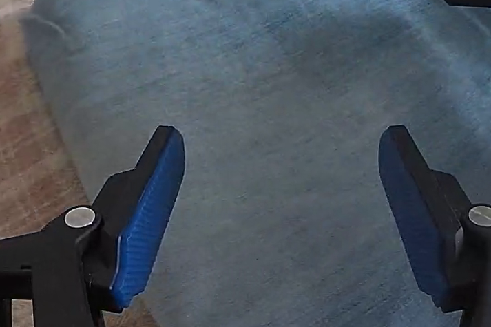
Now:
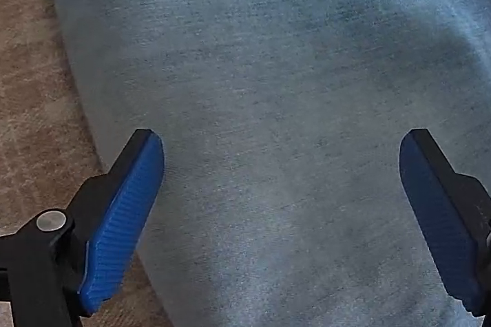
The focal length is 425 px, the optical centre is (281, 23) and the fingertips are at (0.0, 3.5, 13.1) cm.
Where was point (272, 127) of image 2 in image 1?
[208, 139]
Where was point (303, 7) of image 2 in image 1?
[229, 31]
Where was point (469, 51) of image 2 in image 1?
[407, 28]
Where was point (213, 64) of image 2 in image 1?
[151, 96]
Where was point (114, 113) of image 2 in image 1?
[85, 153]
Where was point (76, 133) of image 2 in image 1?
[71, 175]
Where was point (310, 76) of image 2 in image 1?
[241, 89]
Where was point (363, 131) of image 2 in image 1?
[297, 128]
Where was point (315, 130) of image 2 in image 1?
[251, 134]
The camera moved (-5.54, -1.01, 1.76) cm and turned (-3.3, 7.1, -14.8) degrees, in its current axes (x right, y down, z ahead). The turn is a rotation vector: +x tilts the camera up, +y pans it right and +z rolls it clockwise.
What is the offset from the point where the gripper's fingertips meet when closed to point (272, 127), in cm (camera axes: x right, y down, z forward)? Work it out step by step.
Match in image 1: (208, 139)
Lens distortion: small
With the camera's turn undone = (208, 139) rotated by (3.3, -7.1, 14.8) degrees = (129, 87)
Disparity in x = 129 - 272 = -143 px
Pixels from centre = 129 - 281 = -152 px
Depth = (focal length * move right - pixels from centre * move ahead) / disparity = (425 * (-5.54) - (-152) * 1.76) / (-143) = (-2354.5 - (-267.52)) / (-143) = -2086.98 / (-143) = 14.6 cm
Right of the camera = (x - centre x) * depth / focal length = (272 - 281) * 14.6 / 425 = -0.3 cm
Down from the camera = (y - centre y) * depth / focal length = (127 - 23) * 14.6 / 425 = 3.6 cm
From the fingertips = (right, down, depth) - fingertips = (-0.3, 3.6, 14.6) - (0.0, 3.5, 13.1) = (-0.3, 0.1, 1.5) cm
Between the fingers? maybe
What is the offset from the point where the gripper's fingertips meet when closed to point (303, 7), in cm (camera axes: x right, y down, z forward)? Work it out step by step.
Match in image 1: (229, 31)
Lens distortion: small
With the camera's turn undone = (229, 31) rotated by (3.3, -7.1, 14.8) degrees = (178, -14)
Disparity in x = 178 - 303 = -125 px
Pixels from centre = 178 - 281 = -103 px
Depth = (focal length * move right - pixels from centre * move ahead) / disparity = (425 * (-5.54) - (-103) * 1.76) / (-125) = (-2354.5 - (-181.28)) / (-125) = -2173.22 / (-125) = 17.4 cm
Right of the camera = (x - centre x) * depth / focal length = (303 - 281) * 17.4 / 425 = 0.9 cm
Down from the camera = (y - centre y) * depth / focal length = (7 - 23) * 17.4 / 425 = -0.7 cm
From the fingertips = (right, down, depth) - fingertips = (0.9, -0.7, 17.4) - (0.0, 3.5, 13.1) = (0.9, -4.2, 4.3) cm
Between the fingers? no
